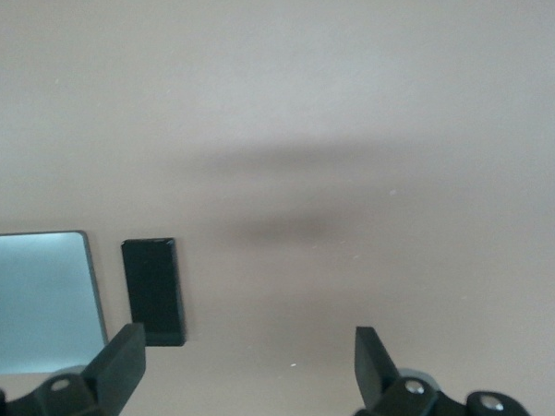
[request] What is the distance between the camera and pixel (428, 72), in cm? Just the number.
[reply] 42.3
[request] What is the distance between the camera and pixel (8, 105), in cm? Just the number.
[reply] 44.8
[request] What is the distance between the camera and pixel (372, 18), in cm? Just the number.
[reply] 41.1
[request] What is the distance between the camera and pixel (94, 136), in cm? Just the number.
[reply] 45.4
